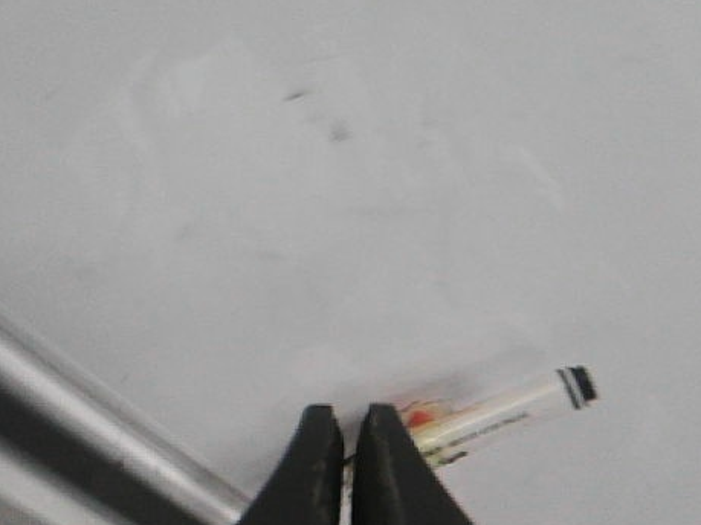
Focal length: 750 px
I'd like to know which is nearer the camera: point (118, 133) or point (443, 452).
Point (118, 133).

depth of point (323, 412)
10.7cm from the camera.

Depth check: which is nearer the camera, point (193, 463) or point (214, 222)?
That would be point (214, 222).

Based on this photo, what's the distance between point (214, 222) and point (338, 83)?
roughly 5.4cm

